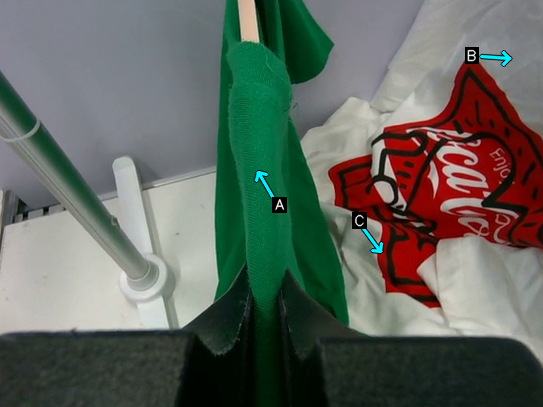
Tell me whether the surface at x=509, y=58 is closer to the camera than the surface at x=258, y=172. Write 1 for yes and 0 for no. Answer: 0
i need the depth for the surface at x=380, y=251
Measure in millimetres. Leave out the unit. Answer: 389
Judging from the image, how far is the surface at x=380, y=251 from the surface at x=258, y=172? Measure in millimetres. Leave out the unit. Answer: 304
